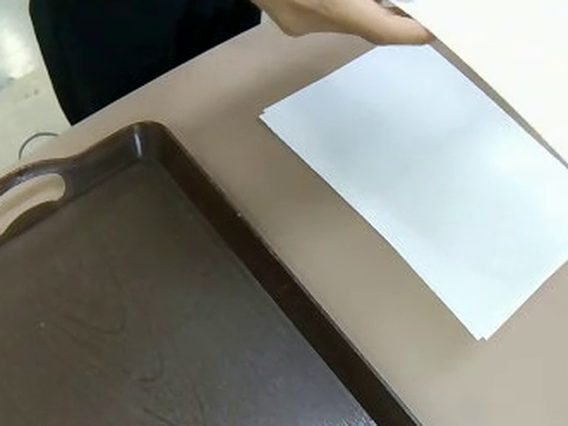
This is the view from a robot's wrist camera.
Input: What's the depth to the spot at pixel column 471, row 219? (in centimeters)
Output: 55.3 cm.
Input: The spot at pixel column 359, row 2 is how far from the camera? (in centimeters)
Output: 35.5 cm.
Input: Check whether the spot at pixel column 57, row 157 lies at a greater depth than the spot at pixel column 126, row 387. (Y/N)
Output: Y.
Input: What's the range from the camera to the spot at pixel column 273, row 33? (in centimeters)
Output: 66.2 cm.
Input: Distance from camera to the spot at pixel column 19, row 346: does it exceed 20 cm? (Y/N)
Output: Y.
